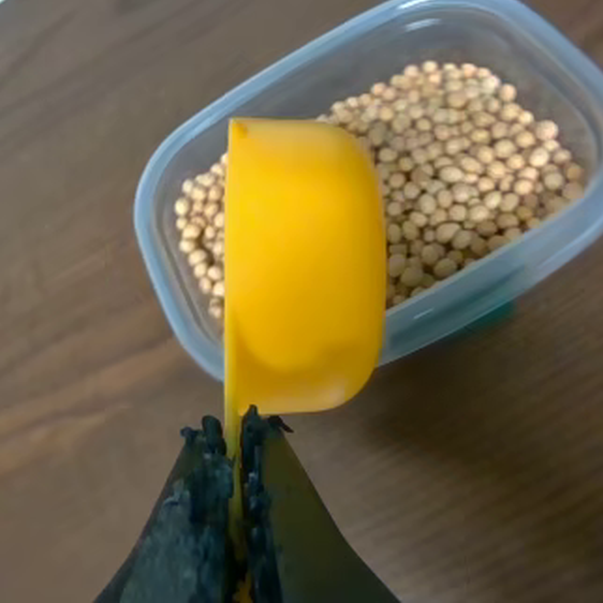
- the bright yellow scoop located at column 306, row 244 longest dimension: 5.7cm.
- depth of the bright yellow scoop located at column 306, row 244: 10.8cm.
